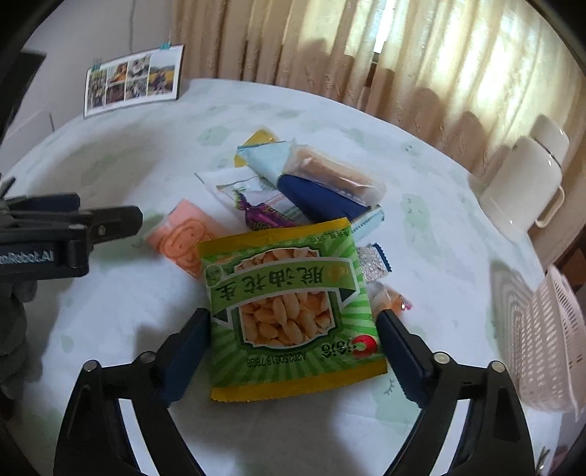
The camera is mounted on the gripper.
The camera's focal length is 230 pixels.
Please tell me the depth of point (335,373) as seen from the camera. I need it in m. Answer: Approximately 0.092 meters
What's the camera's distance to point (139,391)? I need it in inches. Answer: Approximately 1.9 inches
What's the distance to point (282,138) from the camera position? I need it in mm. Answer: Approximately 282 millimeters
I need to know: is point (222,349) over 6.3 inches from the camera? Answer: No
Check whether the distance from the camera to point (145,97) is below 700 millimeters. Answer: Yes
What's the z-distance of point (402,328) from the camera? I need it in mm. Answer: Approximately 88 millimeters
